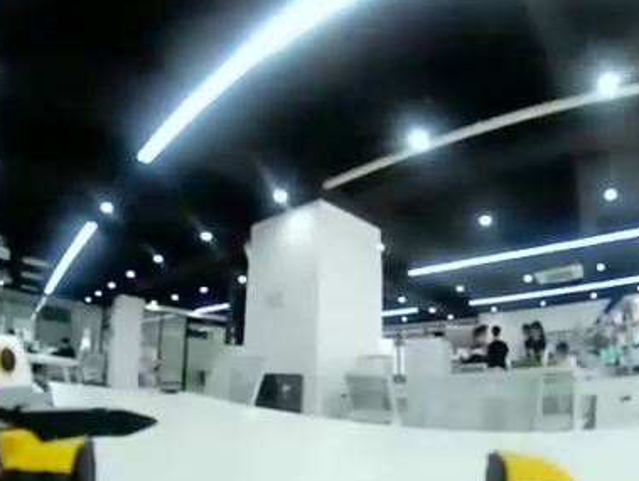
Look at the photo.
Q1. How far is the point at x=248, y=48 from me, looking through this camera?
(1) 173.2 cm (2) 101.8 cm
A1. (1)

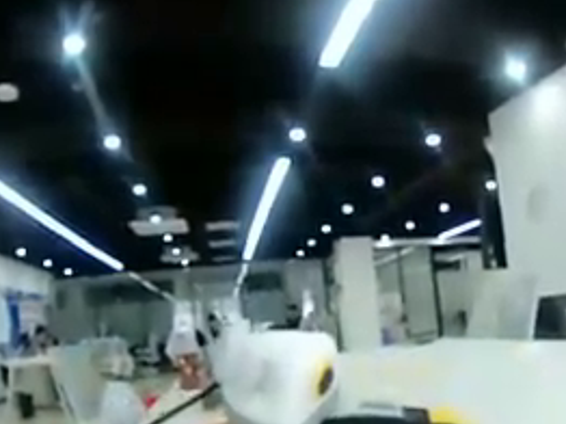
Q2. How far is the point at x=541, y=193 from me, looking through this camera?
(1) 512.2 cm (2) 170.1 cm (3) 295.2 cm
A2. (3)

